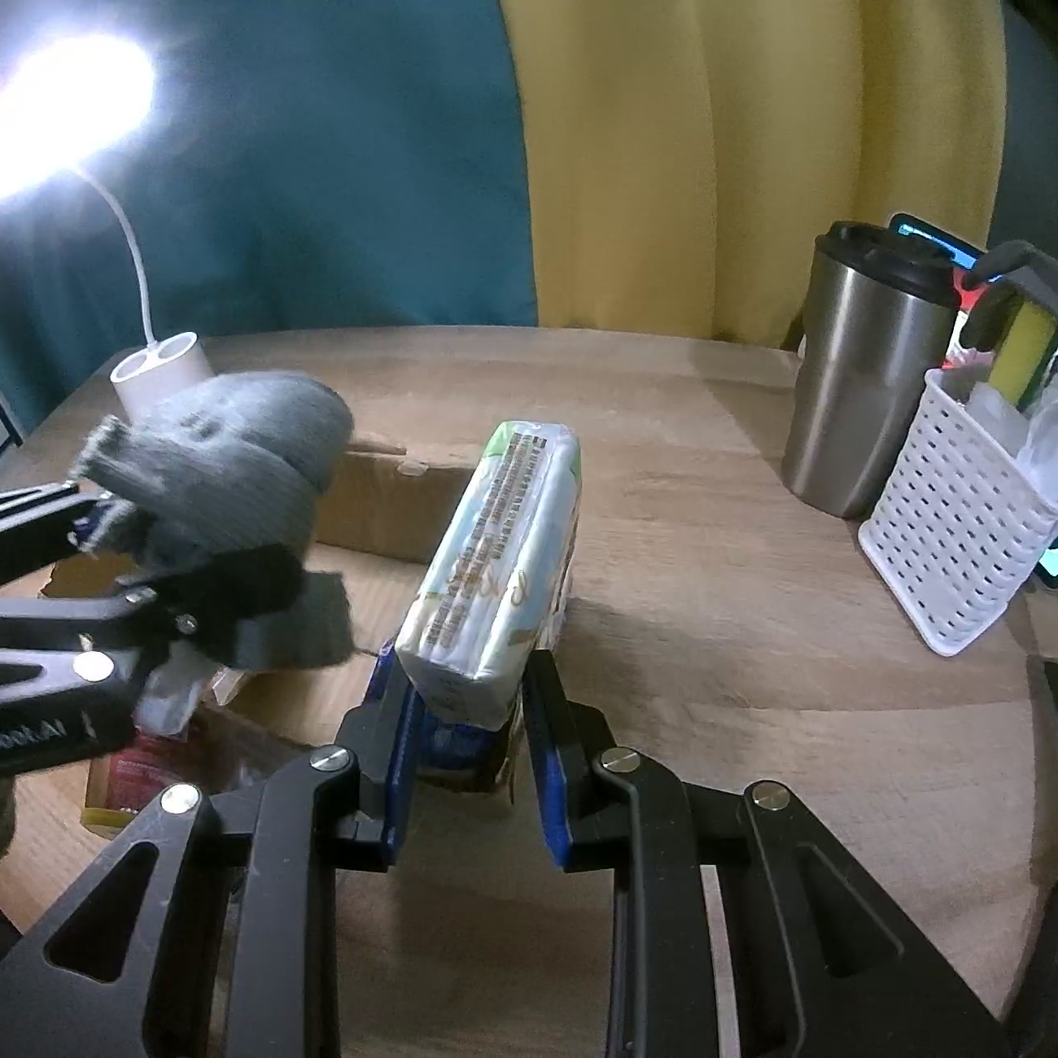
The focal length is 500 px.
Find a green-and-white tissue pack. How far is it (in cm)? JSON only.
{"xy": [504, 570], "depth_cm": 9.8}
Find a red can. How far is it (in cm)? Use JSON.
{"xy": [129, 774], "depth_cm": 14.4}
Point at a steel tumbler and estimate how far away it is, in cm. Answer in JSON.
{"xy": [862, 375], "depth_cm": 18.7}
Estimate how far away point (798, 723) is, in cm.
17.8
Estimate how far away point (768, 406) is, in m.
0.329
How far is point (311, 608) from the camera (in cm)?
14.0
